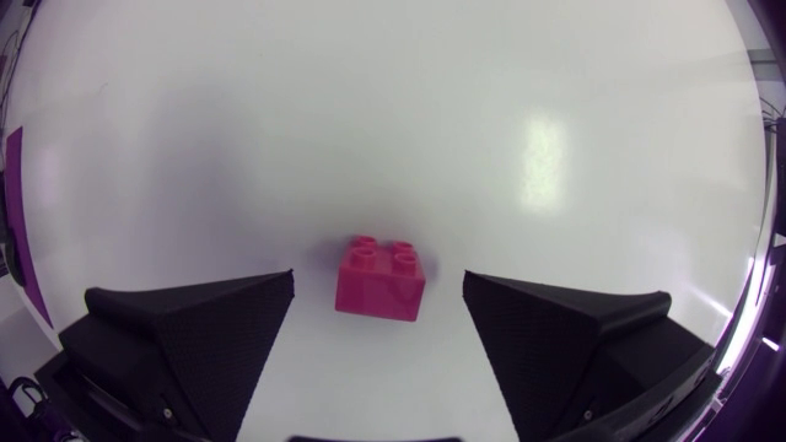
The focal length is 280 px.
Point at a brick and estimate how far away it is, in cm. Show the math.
Pixel: (385, 278)
Opposite edges: (338, 272), (423, 284)
Apparent size = sqrt((423 - 338)^2 + (284 - 272)^2) = 86 px
Actual size: about 2.9 cm
Depth = focal length * actual size / apparent size = 280 * 2.9 / 86 = 9.4 cm
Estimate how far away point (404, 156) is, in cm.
12.2
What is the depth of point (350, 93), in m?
0.117
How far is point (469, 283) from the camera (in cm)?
10.0
